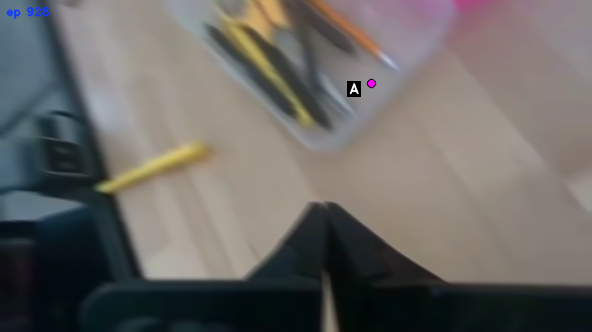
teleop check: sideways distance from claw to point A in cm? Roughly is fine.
right 5 centimeters
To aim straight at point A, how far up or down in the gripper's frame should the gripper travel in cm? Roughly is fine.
up 3 centimeters
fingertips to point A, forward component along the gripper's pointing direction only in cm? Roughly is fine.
14 centimeters
